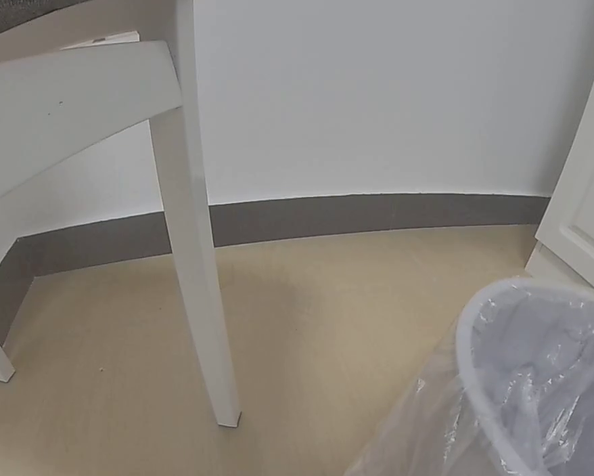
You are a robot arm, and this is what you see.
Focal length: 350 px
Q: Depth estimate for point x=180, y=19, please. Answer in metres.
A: 0.189 metres
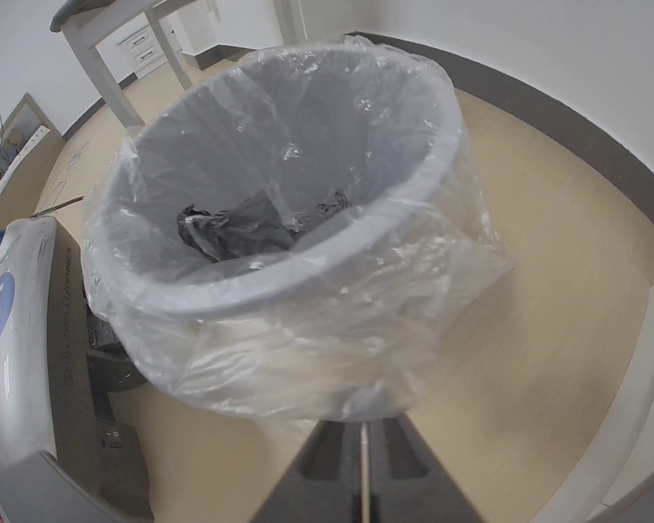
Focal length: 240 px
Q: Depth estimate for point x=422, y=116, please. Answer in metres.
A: 0.117 metres
